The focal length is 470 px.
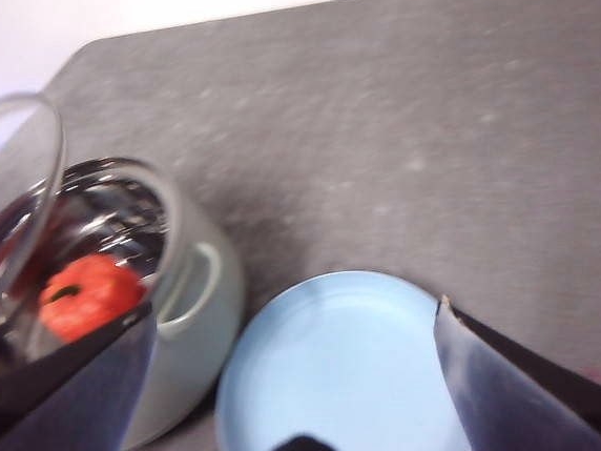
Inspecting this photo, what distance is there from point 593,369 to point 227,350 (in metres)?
0.267

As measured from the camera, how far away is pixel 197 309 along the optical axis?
1.044 ft

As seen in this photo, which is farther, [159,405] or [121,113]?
[121,113]

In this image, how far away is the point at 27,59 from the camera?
107.5 cm

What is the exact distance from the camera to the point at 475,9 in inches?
23.32

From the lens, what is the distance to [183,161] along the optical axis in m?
0.623

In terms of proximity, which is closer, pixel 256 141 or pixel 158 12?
pixel 256 141

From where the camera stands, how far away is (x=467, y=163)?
459 millimetres

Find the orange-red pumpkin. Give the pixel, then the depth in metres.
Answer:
[86, 292], 0.386 metres

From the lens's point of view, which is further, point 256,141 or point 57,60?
point 57,60

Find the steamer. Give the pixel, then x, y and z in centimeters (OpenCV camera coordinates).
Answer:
(188,320), at (-7.5, 6.4, 32.0)

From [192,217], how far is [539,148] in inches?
12.52

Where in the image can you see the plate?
(346, 375)

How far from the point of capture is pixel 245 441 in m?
0.370

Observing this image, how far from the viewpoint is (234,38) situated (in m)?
0.770

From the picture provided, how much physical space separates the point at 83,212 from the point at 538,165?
0.424m

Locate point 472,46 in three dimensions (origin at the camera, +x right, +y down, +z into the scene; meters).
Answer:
(0.200, -0.208, 0.554)

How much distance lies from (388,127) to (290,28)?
0.300 m

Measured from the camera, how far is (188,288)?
1.124 feet

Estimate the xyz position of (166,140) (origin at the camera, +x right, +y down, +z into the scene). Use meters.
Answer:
(-0.189, -0.120, 0.665)
